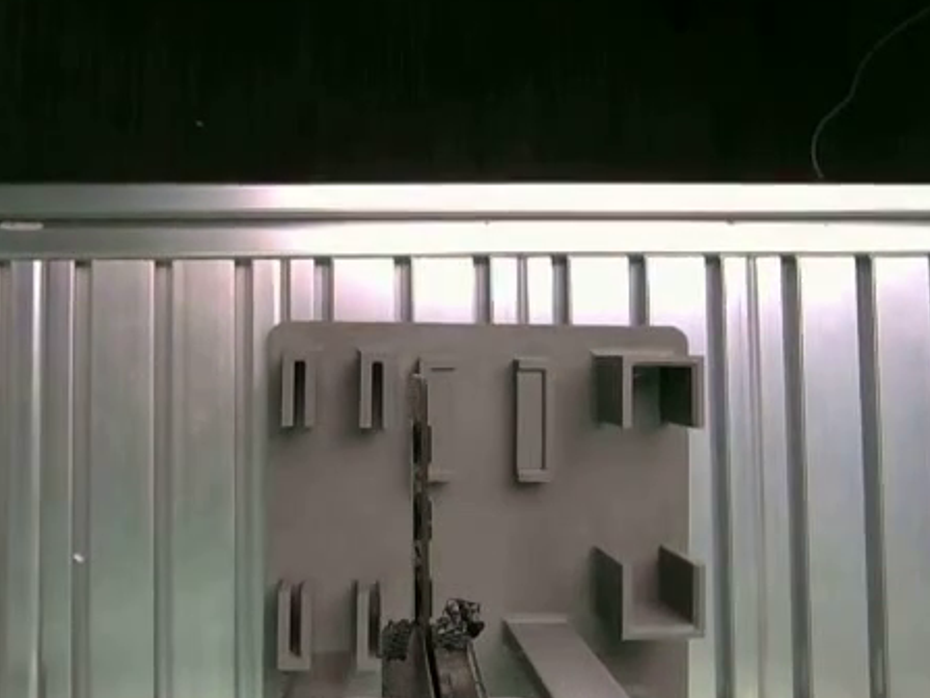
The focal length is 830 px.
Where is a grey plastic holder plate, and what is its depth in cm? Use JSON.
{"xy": [557, 420], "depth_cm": 40.4}
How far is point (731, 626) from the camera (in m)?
0.411
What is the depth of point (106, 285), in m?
0.407
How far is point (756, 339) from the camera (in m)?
0.419
